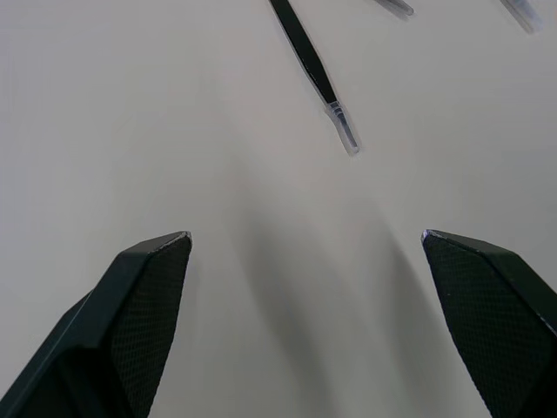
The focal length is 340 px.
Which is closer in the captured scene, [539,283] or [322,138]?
[539,283]

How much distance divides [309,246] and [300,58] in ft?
0.279

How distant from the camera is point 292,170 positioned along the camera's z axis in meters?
0.132

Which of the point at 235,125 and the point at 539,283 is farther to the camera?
the point at 235,125

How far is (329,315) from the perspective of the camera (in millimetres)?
112

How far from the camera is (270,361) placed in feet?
0.356

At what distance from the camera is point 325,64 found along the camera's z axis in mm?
148

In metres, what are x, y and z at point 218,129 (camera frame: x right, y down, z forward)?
(-0.026, -0.033, 0.144)

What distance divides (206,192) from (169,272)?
55 millimetres

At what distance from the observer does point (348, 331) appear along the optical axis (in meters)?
0.109

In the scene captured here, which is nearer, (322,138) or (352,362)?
(352,362)

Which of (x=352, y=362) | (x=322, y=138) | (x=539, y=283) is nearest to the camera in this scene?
(x=539, y=283)

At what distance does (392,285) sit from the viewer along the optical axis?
0.367 feet

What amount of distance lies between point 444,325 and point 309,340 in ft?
0.138

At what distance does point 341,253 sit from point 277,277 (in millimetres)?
24

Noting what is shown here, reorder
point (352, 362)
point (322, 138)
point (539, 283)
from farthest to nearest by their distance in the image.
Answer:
point (322, 138) > point (352, 362) > point (539, 283)

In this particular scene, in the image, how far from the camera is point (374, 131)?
133 mm

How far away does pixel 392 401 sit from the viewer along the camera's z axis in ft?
0.325

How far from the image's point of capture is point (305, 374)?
0.349 ft

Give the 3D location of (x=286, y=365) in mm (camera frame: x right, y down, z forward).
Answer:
(3, 50, 108)

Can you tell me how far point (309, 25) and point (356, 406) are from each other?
0.156m

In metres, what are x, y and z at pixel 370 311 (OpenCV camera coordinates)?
(0.030, 0.033, 0.110)

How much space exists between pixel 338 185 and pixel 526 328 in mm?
77
